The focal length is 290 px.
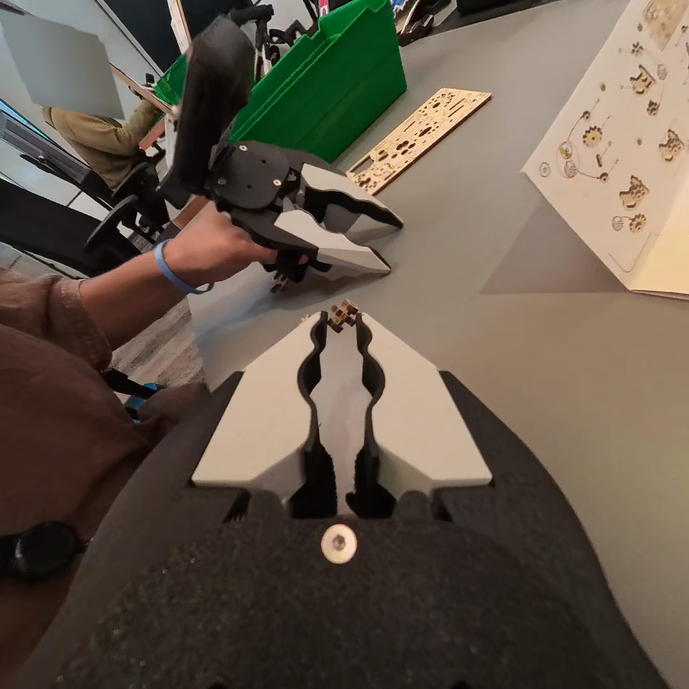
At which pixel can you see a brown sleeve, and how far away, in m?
[56,317], 0.295 m

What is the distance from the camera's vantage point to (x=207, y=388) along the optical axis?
340mm

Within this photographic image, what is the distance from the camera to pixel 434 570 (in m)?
0.046

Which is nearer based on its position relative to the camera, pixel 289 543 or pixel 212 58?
pixel 289 543

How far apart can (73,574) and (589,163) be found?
401 mm

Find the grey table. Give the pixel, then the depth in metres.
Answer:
(522, 373), 0.162 metres

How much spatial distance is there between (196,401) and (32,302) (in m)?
0.181

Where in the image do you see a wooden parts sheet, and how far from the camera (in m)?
[417,140], 0.331 m

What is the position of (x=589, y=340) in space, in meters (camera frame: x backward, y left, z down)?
(-0.153, -0.129, -0.002)

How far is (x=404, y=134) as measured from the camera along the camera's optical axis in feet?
1.155

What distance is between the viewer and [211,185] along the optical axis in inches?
8.94

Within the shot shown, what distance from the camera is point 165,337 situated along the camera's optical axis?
6.658 ft

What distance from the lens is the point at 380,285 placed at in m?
0.253

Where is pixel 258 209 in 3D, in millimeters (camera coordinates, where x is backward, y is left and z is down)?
(-228, 68, -107)

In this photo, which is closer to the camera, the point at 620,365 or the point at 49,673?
the point at 49,673

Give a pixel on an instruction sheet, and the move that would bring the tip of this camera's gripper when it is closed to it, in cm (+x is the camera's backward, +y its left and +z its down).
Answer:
(615, 149), offset (1.1, -13.3, -8.0)

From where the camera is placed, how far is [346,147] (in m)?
0.428

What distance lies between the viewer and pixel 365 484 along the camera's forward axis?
0.576 ft

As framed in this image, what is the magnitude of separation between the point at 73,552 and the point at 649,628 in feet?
1.039

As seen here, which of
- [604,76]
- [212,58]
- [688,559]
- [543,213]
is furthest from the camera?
[543,213]

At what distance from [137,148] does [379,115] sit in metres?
1.935

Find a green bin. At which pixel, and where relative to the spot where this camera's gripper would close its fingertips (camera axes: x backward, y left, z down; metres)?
(335,93), offset (-0.222, 0.011, -0.310)
